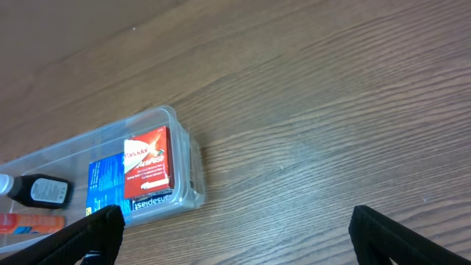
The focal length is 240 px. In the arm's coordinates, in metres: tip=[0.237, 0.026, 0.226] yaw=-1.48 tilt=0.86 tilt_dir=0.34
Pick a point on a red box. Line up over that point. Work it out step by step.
Red box: at (148, 160)
Going straight down, the gripper lands at: (285, 228)
Gap right in the image ≈ -0.166 m
Gap up in the image ≈ 0.081 m
Image right, in the arm's axes = (cos(yaw), sin(yaw)) = (cos(-1.48), sin(-1.48)) = (0.091, -0.996)
Image up, in the arm's axes = (-sin(yaw), cos(yaw)) = (0.996, 0.091)
Move = gap right * image right + gap up * image up = -0.166 * (0.091, -0.996) + 0.081 * (0.996, 0.091) = (0.066, 0.173) m
New position = tip + move = (0.237, 0.026) + (0.066, 0.173) = (0.303, 0.199) m
Length of the move = sqrt(0.066^2 + 0.173^2) = 0.185 m
Already lined up (within 0.02 m)? 0.185 >= 0.02, so no
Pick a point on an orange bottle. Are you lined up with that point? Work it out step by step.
Orange bottle: at (17, 224)
Going straight down, the gripper lands at: (285, 228)
Gap right in the image ≈ -0.379 m
Gap up in the image ≈ 0.002 m
Image right, in the arm's axes = (cos(yaw), sin(yaw)) = (cos(-1.48), sin(-1.48)) = (0.091, -0.996)
Image up, in the arm's axes = (-sin(yaw), cos(yaw)) = (0.996, 0.091)
Move = gap right * image right + gap up * image up = -0.379 * (0.091, -0.996) + 0.002 * (0.996, 0.091) = (-0.032, 0.378) m
New position = tip + move = (0.237, 0.026) + (-0.032, 0.378) = (0.205, 0.404) m
Length of the move = sqrt((-0.032)^2 + 0.378^2) = 0.379 m
Lined up (within 0.02 m)? 0.379 >= 0.02, so no
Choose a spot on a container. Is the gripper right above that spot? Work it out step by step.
Container: at (61, 161)
Going straight down, the gripper lands at: (285, 228)
Gap right in the image ≈ -0.347 m
Gap up in the image ≈ 0.098 m
Image right, in the arm's axes = (cos(yaw), sin(yaw)) = (cos(-1.48), sin(-1.48)) = (0.091, -0.996)
Image up, in the arm's axes = (-sin(yaw), cos(yaw)) = (0.996, 0.091)
Move = gap right * image right + gap up * image up = -0.347 * (0.091, -0.996) + 0.098 * (0.996, 0.091) = (0.066, 0.355) m
New position = tip + move = (0.237, 0.026) + (0.066, 0.355) = (0.303, 0.381) m
Length of the move = sqrt(0.066^2 + 0.355^2) = 0.361 m
Lined up (within 0.02 m)? 0.361 >= 0.02, so no
